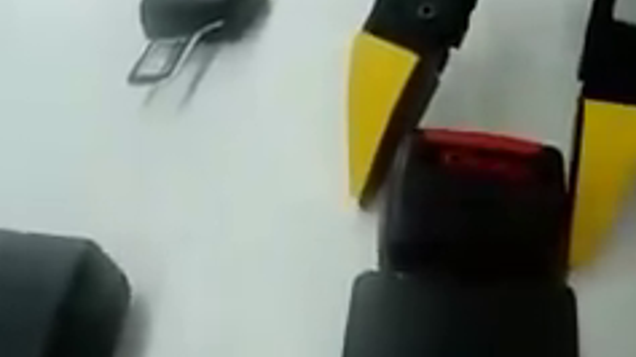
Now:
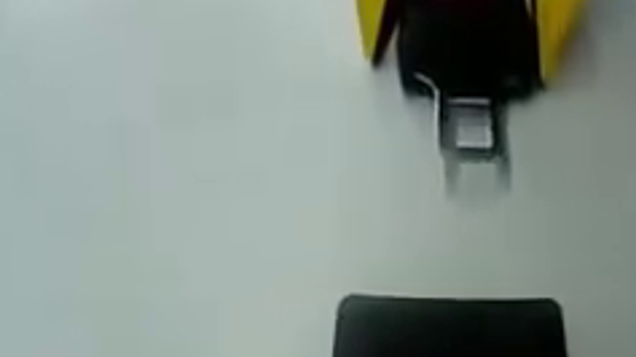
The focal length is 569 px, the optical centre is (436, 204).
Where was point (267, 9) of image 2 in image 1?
[81, 2]
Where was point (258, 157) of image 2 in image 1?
[13, 124]
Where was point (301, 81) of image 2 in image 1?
[69, 63]
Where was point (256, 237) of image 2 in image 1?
out of view
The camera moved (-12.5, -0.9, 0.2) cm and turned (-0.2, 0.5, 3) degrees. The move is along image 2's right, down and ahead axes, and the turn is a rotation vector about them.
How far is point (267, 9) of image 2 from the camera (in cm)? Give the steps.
Match in image 1: (81, 2)
Lens distortion: too large to triangulate
Depth by eye ≈ 25.4 cm
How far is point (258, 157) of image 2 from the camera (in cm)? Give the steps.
Match in image 1: (13, 124)
Lens distortion: too large to triangulate
Depth by eye ≈ 19.1 cm
